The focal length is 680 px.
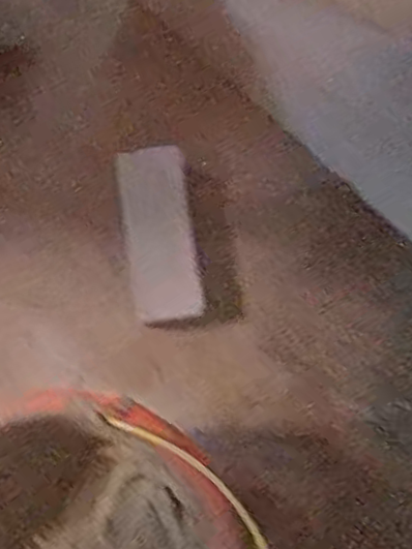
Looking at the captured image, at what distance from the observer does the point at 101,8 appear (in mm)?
818

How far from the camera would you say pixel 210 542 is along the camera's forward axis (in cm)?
66.3

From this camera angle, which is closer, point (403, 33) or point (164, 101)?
point (403, 33)

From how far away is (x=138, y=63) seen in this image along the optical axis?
2.716 ft

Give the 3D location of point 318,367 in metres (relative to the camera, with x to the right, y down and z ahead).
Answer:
(0.125, 0.103, 0.781)

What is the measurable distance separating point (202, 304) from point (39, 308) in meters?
0.197

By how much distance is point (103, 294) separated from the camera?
0.817 m

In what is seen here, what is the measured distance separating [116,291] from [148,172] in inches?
5.83

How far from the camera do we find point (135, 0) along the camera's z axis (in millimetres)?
779

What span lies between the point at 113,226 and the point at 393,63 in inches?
15.70

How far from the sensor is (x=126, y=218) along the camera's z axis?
81.5 centimetres

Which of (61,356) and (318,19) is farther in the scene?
(61,356)

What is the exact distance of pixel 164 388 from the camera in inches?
31.49

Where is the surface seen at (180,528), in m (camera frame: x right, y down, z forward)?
(-0.025, 0.243, 0.670)

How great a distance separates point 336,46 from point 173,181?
0.275 m

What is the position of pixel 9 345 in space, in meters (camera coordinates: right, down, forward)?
(-0.233, 0.085, 0.803)

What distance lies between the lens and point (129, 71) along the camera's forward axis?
0.840m

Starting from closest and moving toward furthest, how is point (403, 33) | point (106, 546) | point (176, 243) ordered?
point (403, 33) → point (106, 546) → point (176, 243)

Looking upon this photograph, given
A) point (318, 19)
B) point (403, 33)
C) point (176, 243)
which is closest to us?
point (403, 33)

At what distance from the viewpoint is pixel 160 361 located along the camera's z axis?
80.4 centimetres

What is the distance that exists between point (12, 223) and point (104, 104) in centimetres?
19.4

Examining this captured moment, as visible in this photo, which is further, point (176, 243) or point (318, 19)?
point (176, 243)

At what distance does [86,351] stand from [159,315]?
0.097 metres
